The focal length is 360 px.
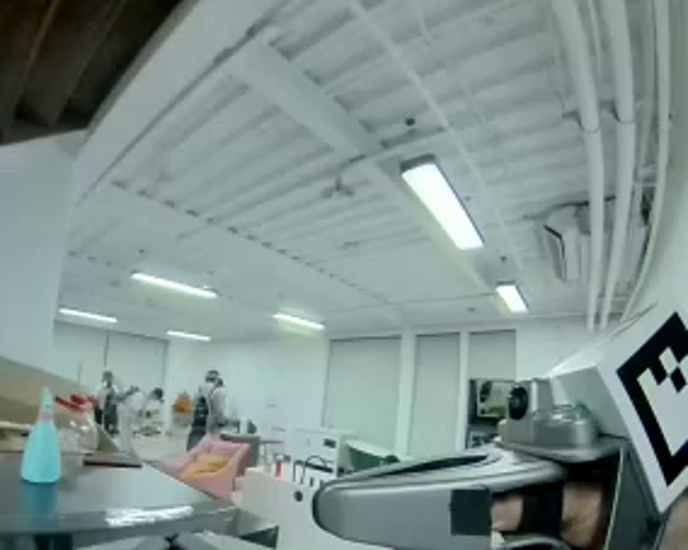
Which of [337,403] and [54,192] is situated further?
[337,403]

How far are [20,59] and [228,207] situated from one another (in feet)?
7.281

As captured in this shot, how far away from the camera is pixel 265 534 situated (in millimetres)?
1147

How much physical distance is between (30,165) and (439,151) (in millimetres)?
2507

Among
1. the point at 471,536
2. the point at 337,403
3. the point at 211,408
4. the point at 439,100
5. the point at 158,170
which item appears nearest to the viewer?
the point at 471,536

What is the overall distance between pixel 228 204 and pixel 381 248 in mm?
1672

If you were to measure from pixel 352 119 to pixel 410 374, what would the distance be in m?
4.314

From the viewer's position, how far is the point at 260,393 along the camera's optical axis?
5128 mm

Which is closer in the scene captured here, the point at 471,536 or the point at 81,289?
the point at 471,536

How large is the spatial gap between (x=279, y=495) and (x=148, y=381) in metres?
2.664

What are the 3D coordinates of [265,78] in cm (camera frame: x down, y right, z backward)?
(-93.5, -30.3, -167.5)

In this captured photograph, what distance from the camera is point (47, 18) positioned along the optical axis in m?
0.901

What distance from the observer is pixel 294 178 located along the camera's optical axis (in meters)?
2.859

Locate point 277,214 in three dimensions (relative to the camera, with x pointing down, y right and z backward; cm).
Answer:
(-55.8, -57.5, -336.1)

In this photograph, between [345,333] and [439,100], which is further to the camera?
[345,333]

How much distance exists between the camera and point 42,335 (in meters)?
1.492

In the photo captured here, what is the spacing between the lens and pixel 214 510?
1.910 ft

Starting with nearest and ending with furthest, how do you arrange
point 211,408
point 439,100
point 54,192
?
point 54,192 → point 439,100 → point 211,408

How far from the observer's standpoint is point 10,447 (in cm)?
71.9

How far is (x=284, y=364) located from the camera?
551.0 cm

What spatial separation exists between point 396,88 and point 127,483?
2.227 metres

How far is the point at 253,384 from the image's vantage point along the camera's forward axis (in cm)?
510.0

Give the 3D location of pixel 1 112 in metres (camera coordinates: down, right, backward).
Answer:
(-0.903, -1.504, -1.192)
